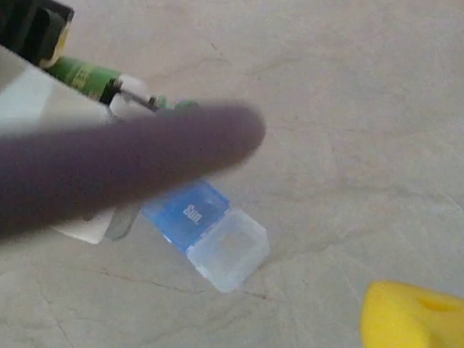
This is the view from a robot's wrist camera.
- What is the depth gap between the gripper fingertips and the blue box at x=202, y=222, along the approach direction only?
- 15.0 cm
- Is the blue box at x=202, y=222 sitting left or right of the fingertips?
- right
